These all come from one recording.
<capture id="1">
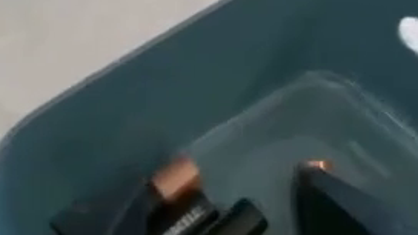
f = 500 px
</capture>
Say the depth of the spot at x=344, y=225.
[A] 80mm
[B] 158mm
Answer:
A
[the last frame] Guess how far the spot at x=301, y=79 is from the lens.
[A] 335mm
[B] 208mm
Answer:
B
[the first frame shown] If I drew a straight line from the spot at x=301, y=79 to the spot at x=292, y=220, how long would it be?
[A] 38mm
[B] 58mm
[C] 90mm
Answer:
B
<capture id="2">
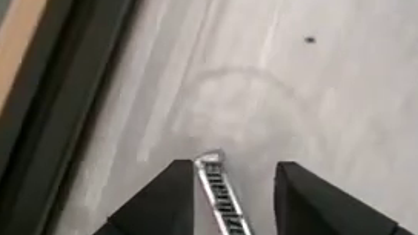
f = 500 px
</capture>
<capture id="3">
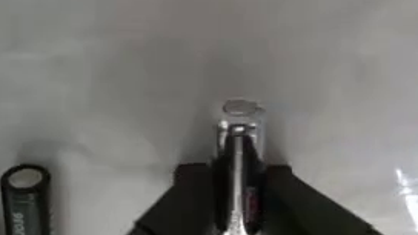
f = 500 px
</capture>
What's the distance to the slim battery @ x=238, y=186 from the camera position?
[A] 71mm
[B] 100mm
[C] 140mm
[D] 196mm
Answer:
B
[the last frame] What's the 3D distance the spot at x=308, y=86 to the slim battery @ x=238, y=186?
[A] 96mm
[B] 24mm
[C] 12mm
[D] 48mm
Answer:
B
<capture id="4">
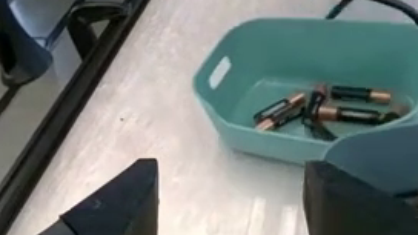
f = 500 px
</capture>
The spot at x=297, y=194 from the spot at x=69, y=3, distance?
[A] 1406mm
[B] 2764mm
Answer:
B
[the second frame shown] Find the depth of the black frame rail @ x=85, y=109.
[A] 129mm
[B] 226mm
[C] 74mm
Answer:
A
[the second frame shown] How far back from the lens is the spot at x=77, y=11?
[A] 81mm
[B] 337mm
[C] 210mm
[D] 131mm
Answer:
D
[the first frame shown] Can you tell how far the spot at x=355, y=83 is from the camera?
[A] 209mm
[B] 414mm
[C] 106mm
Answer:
A
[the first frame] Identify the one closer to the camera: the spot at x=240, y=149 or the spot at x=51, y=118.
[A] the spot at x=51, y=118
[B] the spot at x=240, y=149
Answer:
A
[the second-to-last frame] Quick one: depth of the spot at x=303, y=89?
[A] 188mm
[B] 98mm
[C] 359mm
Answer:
B
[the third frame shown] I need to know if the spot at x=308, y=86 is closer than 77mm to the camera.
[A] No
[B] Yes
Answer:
A
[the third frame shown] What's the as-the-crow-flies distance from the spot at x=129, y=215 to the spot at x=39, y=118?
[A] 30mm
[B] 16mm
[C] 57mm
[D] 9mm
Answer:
A
